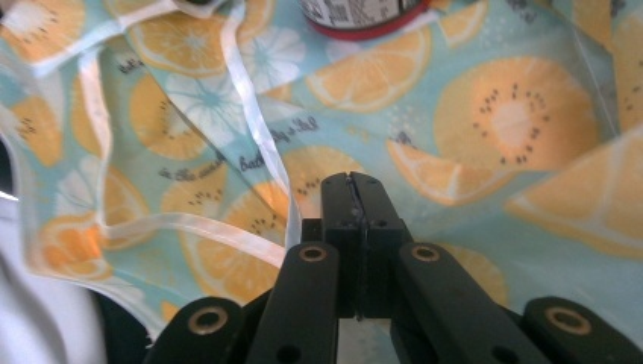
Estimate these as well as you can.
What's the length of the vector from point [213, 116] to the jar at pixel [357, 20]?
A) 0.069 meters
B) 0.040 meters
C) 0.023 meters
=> A
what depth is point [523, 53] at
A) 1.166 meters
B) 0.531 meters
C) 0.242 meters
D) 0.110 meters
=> D
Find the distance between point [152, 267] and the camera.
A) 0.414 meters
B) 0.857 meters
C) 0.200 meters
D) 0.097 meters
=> D
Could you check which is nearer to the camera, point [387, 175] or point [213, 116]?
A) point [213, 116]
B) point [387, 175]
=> B
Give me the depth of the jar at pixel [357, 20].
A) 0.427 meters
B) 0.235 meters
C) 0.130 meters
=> C
